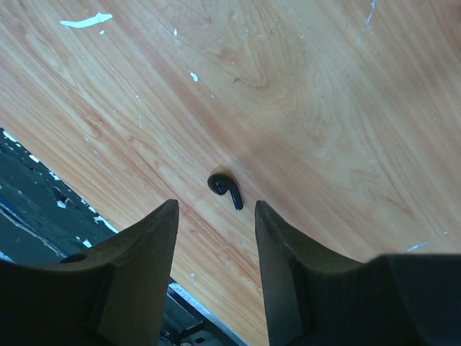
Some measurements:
Q1. How far ahead of the fingertips is the earbud, measured along the gripper's pointing direction? A rough figure will do.
A1. The earbud: 4 centimetres.

Q2. Is the pointing axis of your fingers within 5 centimetres of the earbud?
A2. Yep

